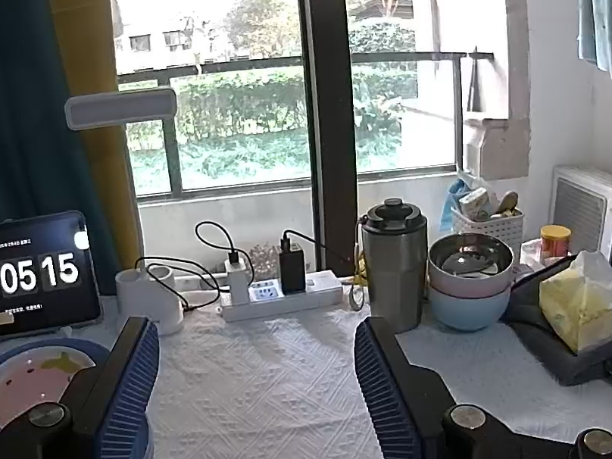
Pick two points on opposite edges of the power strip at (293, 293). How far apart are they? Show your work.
Actual size ≈ 18.8 cm
Endpoints: (219, 306), (340, 286)
Size in pixels = sqrt((340 - 219)^2 + (306 - 286)^2) = 123 px
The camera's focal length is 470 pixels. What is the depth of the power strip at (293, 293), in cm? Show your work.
Depth = focal length * actual size / size in pixels = 470 * 18.8 / 123 = 71.8 cm
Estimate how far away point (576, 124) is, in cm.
218.6
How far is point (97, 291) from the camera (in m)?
0.688
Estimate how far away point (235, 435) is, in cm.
44.7
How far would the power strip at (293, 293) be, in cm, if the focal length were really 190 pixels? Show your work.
Depth = focal length * actual size / size in pixels = 190 * 18.8 / 123 = 29.0 cm
